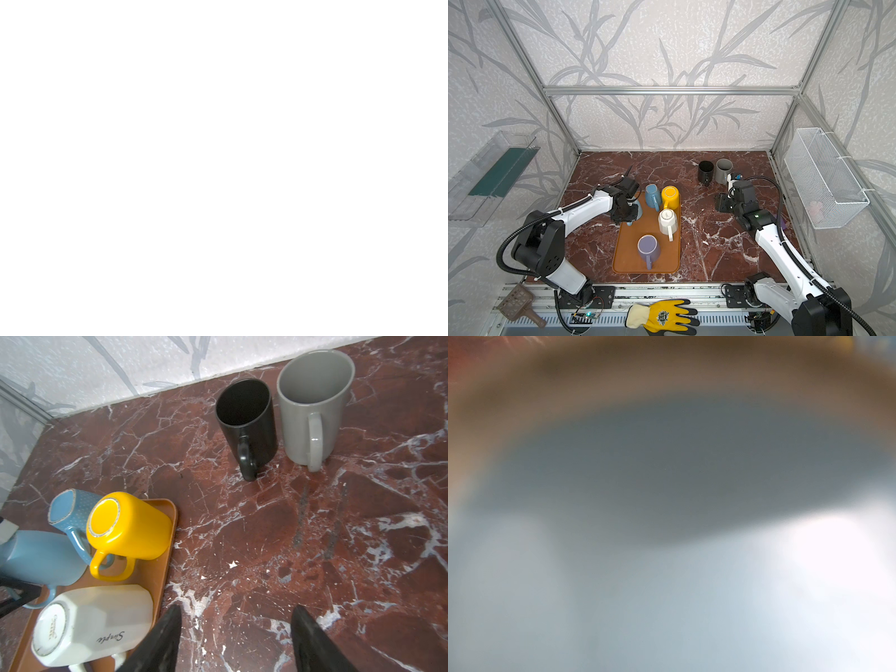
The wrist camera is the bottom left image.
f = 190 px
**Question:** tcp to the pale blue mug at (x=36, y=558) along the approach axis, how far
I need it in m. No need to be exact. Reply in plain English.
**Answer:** The approach depth from the fingertips to the pale blue mug at (x=36, y=558) is about 0.17 meters.

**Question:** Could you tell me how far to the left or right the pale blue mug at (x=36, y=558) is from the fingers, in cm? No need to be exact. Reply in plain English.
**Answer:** Measured left/right from the fingertips, the pale blue mug at (x=36, y=558) sits 30 centimeters left.

